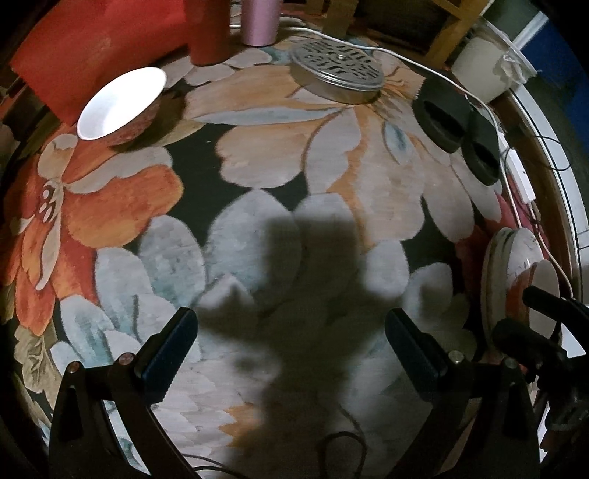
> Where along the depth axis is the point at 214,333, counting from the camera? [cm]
16.8
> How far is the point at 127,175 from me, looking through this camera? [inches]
7.2
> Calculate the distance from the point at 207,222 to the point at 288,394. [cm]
16.6
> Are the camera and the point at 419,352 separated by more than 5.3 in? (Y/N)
N.
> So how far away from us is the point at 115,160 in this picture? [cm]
18.3
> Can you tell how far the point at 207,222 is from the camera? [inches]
7.4
